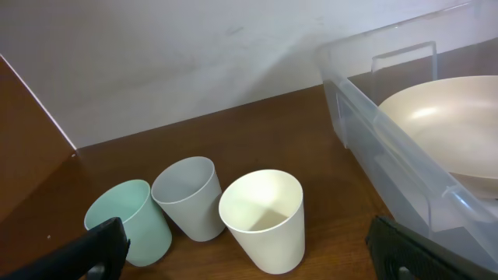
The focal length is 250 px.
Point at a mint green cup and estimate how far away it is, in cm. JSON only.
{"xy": [125, 202], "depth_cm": 32.1}
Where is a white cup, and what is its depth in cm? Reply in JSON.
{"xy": [261, 210], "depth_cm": 27.5}
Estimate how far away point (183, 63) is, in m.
0.58
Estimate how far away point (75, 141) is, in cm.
69.2
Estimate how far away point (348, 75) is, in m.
0.40
